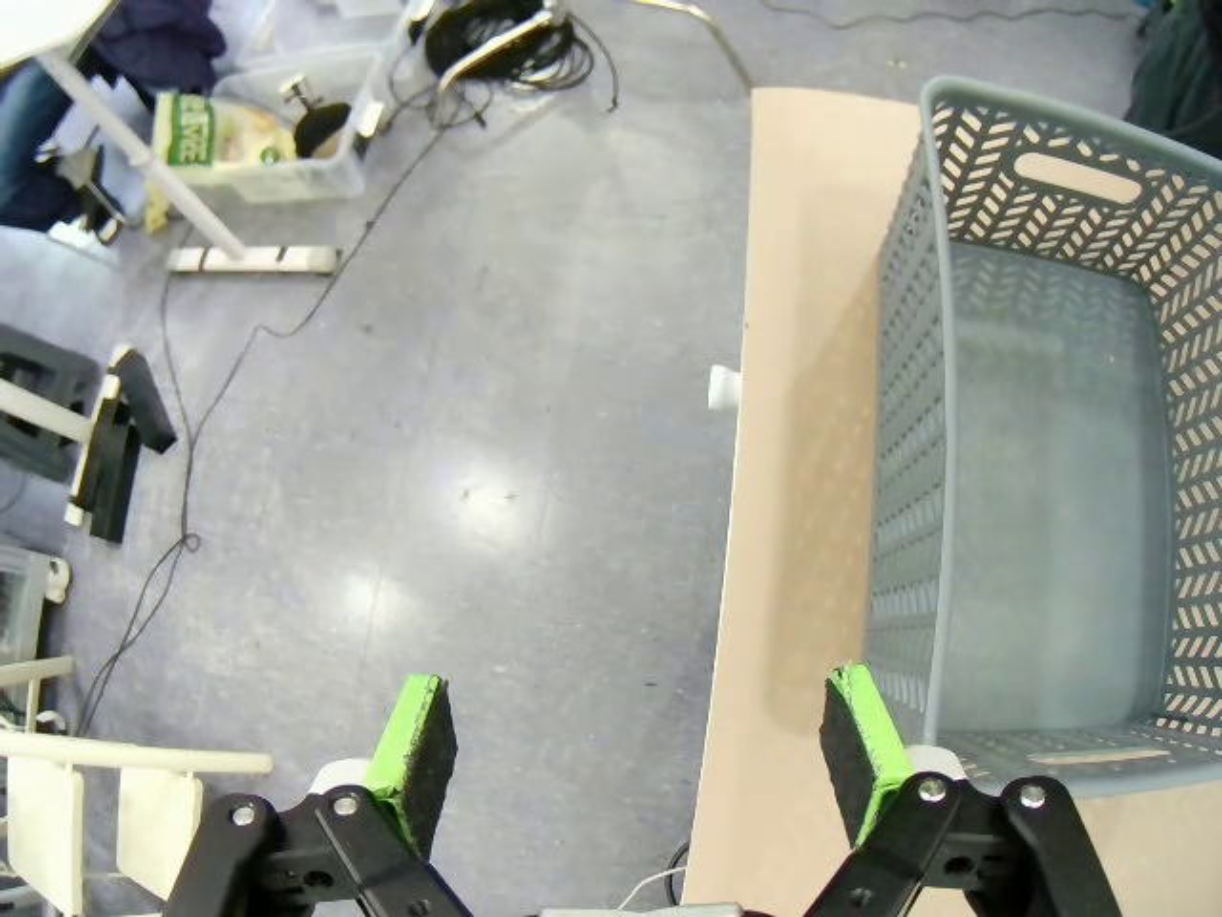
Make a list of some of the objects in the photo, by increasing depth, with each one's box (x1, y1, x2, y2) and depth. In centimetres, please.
black plastic part: [806, 774, 1121, 917]; 7.6 cm
black plastic part: [162, 785, 472, 917]; 7.9 cm
gray plastic basket: [867, 78, 1222, 795]; 32.2 cm
black plastic part: [86, 401, 141, 544]; 131.3 cm
black plastic part: [0, 325, 99, 481]; 132.0 cm
black plastic part: [111, 350, 178, 455]; 133.2 cm
clear plastic bin: [176, 48, 388, 203]; 146.0 cm
black plastic part: [294, 103, 351, 159]; 147.2 cm
black cable: [424, 0, 619, 111]; 151.0 cm
black cable: [384, 55, 495, 132]; 153.0 cm

